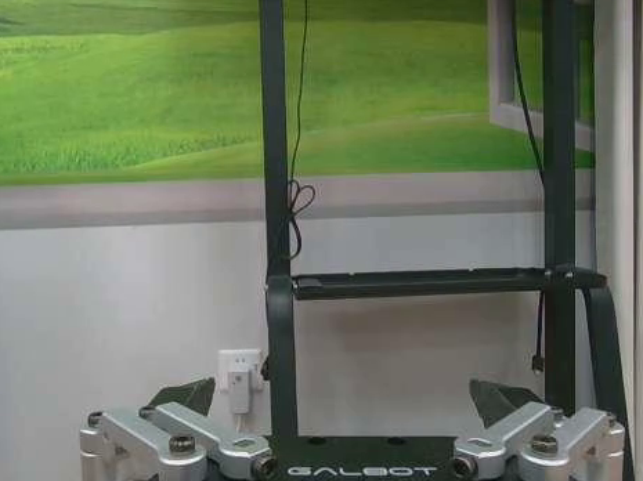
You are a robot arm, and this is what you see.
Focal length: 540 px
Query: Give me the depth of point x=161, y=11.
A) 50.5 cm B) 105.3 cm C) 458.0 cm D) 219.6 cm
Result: B
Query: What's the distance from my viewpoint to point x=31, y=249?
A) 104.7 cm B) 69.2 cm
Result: A
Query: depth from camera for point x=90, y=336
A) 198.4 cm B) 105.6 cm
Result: B
